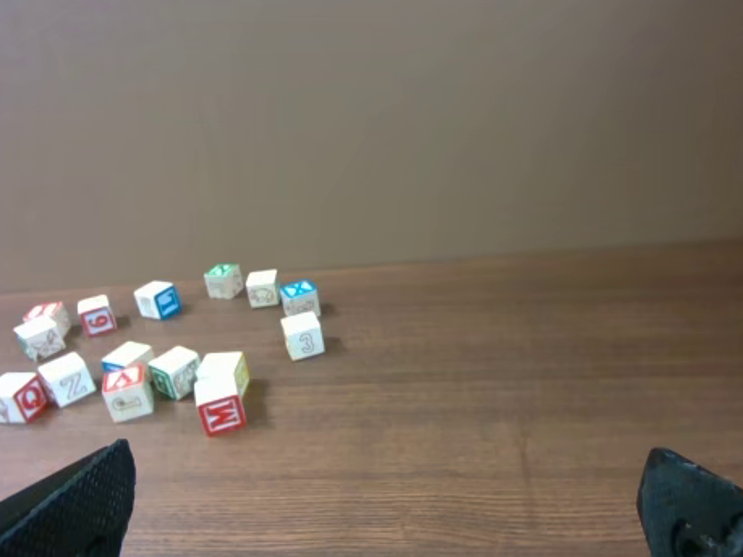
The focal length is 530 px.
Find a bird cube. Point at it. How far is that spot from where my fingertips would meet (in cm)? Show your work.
Where the fingertips would meet: pixel (385, 473), depth ≈ 9.5 cm
Bird cube: pixel (127, 381), depth ≈ 40.8 cm
Ahead = object depth - fingertip depth = 40.8 - 9.5 = 31.3 cm
Right of the fingertips ≈ -20.3 cm
Down from the fingertips ≈ 4.4 cm
Distance = √(ahead² + right² + down²) = √(31.3² + (-20.3)² + 4.4²) = 37.6 cm
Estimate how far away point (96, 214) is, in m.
0.623
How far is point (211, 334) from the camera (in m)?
0.523
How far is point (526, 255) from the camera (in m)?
0.621
